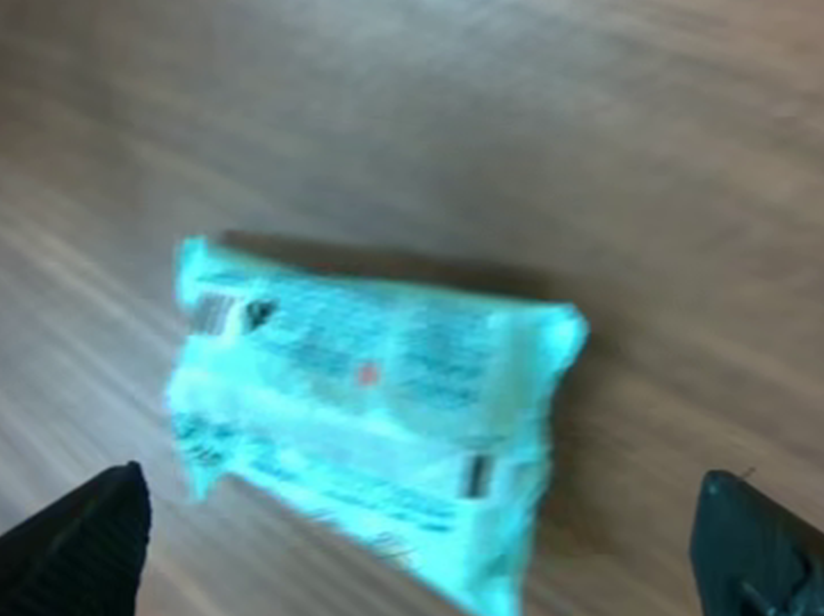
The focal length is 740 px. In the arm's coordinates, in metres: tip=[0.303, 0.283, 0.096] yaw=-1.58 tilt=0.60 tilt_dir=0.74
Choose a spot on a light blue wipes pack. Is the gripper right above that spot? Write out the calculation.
Light blue wipes pack: at (364, 386)
Where the gripper would land: (594, 366)
Offset right in the image ≈ -0.052 m
Offset up in the image ≈ -0.003 m
Image right, in the arm's axes = (cos(yaw), sin(yaw)) = (cos(-1.58), sin(-1.58)) = (-0.009, -1.000)
Image up, in the arm's axes = (-sin(yaw), cos(yaw)) = (1.000, -0.009)
Move = offset right × image right + offset up × image up = -0.052 × (-0.009, -1.000) + (-0.003) × (1.000, -0.009) = (-0.003, 0.052) m
Goal = tip + move = (0.303, 0.283) + (-0.003, 0.052) = (0.300, 0.335) m
Length of the move = √((-0.003)² + 0.052²) = 0.052 m
Lined up (within 0.02 m)? 0.052 ≥ 0.02, so no
